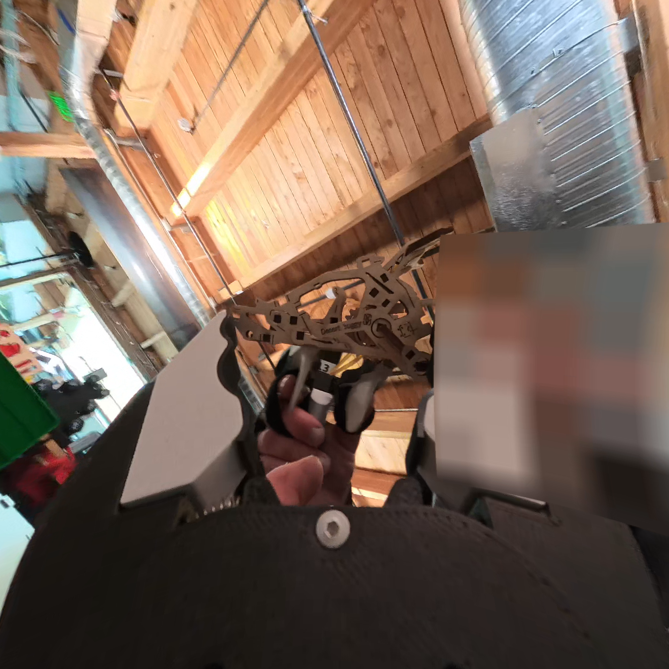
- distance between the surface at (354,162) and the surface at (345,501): 2.9m
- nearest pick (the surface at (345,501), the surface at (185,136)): the surface at (345,501)
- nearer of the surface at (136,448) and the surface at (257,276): the surface at (136,448)
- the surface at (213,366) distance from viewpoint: 0.1m
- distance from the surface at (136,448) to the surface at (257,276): 3.6m
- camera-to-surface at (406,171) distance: 2.1m
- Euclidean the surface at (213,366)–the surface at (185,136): 4.7m
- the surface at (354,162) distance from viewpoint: 2.6m
